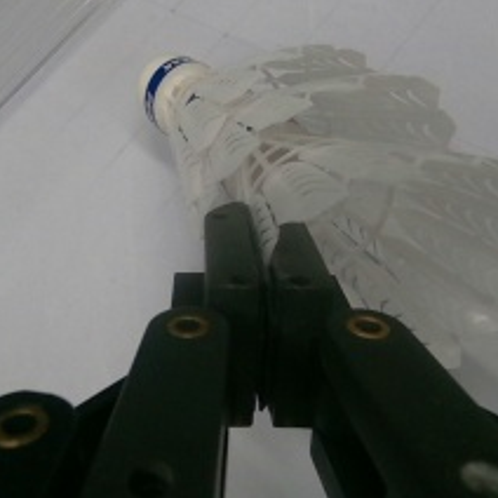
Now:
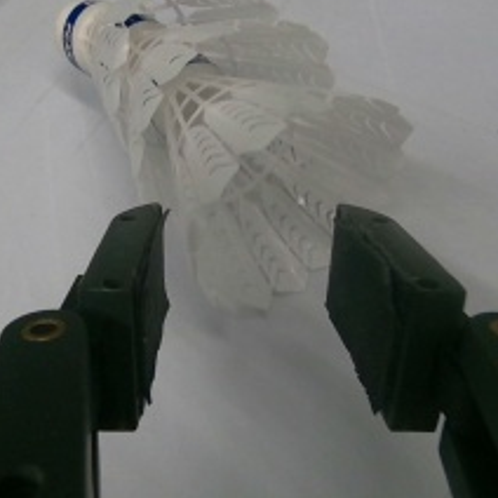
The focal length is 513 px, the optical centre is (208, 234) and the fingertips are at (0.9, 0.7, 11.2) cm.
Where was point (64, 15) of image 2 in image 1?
[152, 67]
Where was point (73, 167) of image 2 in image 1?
[151, 232]
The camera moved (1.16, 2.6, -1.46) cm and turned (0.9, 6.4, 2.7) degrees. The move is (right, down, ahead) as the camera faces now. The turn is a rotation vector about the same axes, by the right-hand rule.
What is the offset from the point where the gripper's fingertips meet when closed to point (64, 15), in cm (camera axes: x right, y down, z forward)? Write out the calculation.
In image 1: (152, 67)
Lens distortion: small
Without the rotation = (152, 67) rotated by (-0.9, -6.4, -2.7) degrees = (86, 77)
Parallax in y = 77 - 15 = 62 px
Pixels from centre = 77 - 234 = -157 px
Depth = (focal length * move down - pixels from centre * move ahead) / parallax = (513 * 2.6 - (-157) * (-1.46)) / 62 = (1333.8 - 229.22) / 62 = 1104.58 / 62 = 17.8 cm
Right of the camera = (x - centre x) * depth / focal length = (64 - 208) * 17.8 / 513 = -5.0 cm
Down from the camera = (y - centre y) * depth / focal length = (15 - 234) * 17.8 / 513 = -7.6 cm
Offset = (right, down, depth) - fingertips = (-5.0, -7.6, 17.8) - (0.9, 0.7, 11.2) = (-5.9, -8.3, 6.6) cm
Would the fingertips close on that exact spot? no
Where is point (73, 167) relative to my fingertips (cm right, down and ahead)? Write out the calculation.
In image 1: (151, 232)
Lens distortion: small
Without the rotation = (151, 232) rotated by (-0.9, -6.4, -2.7) degrees = (92, 244)
Parallax in y = 244 - 167 = 77 px
Pixels from centre = 244 - 234 = 10 px
Depth = (focal length * move down - pixels from centre * move ahead) / parallax = (513 * 2.6 - 10 * (-1.46)) / 77 = (1333.8 - (-14.6)) / 77 = 1348.4 / 77 = 17.5 cm
Right of the camera = (x - centre x) * depth / focal length = (73 - 208) * 17.5 / 513 = -4.6 cm
Down from the camera = (y - centre y) * depth / focal length = (167 - 234) * 17.5 / 513 = -2.3 cm
Offset = (right, down, depth) - fingertips = (-4.6, -2.3, 17.5) - (0.9, 0.7, 11.2) = (-5.5, -3.0, 6.3) cm
Would the fingertips close on that exact spot? no
